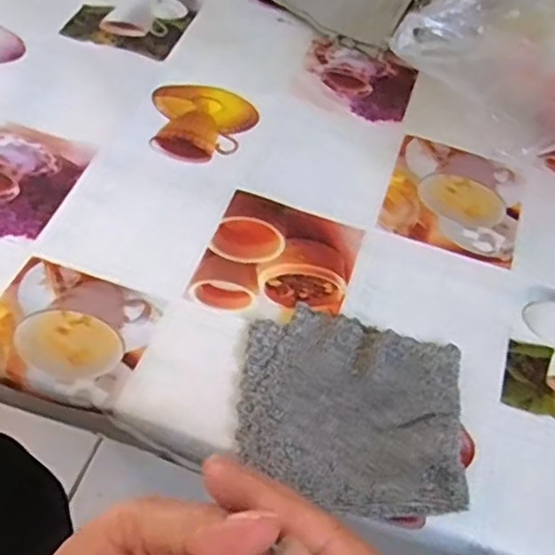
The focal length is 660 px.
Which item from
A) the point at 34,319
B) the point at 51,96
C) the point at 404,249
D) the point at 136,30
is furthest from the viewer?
the point at 136,30

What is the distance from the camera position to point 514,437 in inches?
15.44

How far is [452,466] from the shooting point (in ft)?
1.181

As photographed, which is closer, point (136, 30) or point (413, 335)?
point (413, 335)

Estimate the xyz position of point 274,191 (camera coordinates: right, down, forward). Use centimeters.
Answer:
(-0.2, -6.4, 48.9)

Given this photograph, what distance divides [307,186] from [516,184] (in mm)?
161

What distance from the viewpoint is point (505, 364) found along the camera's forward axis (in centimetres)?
41.9

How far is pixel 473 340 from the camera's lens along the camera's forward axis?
16.80 inches

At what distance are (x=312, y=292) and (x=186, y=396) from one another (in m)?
0.107

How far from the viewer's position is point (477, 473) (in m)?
0.378

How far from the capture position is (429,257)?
463mm

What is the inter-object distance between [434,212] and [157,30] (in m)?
0.292

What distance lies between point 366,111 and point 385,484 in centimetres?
30.3

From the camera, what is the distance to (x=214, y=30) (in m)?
0.585

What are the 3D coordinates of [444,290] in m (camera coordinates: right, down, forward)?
(0.113, 0.009, 0.449)

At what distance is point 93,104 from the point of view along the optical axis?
0.516 metres

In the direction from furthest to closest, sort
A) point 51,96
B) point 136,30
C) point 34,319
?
point 136,30 → point 51,96 → point 34,319

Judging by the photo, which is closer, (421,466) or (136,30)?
(421,466)

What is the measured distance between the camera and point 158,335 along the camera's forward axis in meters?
0.419

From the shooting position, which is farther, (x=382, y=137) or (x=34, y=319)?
(x=382, y=137)

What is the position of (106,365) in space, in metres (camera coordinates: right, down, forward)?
(-0.102, 0.052, 0.403)

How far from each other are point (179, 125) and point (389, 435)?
11.36 inches

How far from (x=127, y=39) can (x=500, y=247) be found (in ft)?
1.168
